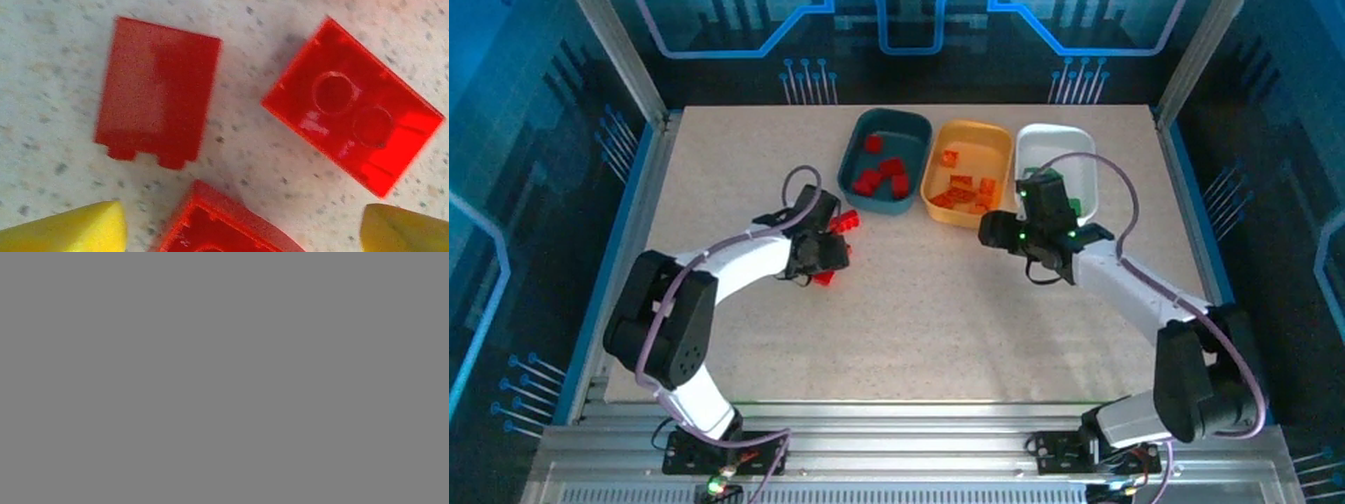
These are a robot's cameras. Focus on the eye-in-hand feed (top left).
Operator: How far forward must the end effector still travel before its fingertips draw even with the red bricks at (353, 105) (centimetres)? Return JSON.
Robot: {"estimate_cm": 2.6}
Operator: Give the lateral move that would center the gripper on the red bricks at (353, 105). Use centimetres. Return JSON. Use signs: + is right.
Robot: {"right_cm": 3.4}
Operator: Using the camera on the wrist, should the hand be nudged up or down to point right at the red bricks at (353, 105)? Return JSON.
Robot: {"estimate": "up"}
